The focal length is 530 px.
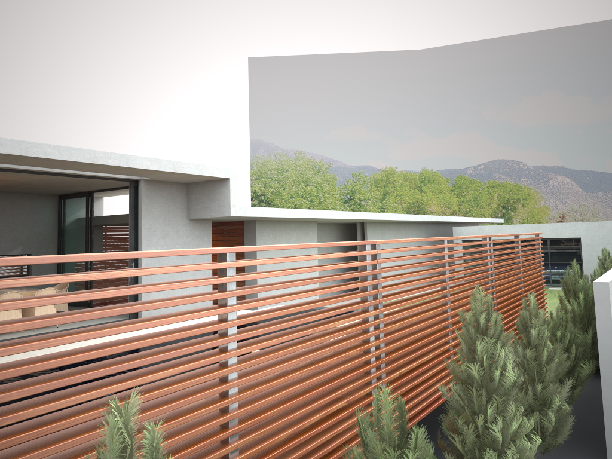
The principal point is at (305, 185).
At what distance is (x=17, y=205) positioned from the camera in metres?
14.8

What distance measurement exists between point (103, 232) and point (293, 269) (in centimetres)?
1536

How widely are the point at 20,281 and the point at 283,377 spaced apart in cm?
188

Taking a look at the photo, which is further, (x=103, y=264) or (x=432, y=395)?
(x=103, y=264)

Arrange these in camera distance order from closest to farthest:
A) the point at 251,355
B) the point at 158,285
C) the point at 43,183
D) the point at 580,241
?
1. the point at 158,285
2. the point at 251,355
3. the point at 43,183
4. the point at 580,241

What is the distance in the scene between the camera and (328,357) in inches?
157

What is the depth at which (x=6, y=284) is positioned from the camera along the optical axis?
205 cm

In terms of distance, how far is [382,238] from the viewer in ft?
74.3

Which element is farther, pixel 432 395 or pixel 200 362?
pixel 432 395

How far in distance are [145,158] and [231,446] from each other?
855 cm

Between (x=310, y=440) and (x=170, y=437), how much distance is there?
1.36 meters

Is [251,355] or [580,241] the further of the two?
[580,241]

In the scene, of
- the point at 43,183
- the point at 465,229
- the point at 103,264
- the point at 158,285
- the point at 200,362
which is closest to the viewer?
the point at 158,285

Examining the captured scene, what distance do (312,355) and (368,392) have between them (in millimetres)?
907

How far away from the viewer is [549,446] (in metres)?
5.67

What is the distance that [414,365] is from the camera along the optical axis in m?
5.09

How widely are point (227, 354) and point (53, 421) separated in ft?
3.33

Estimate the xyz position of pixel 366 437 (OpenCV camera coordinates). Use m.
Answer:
(0.35, 1.45, 3.03)

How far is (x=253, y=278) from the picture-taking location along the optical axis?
325 centimetres

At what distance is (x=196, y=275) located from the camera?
13687mm

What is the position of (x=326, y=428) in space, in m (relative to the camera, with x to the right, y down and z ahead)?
(0.14, 1.73, 3.77)

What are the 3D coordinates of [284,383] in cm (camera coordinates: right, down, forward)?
(-15, 135, 359)

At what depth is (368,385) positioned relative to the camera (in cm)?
440
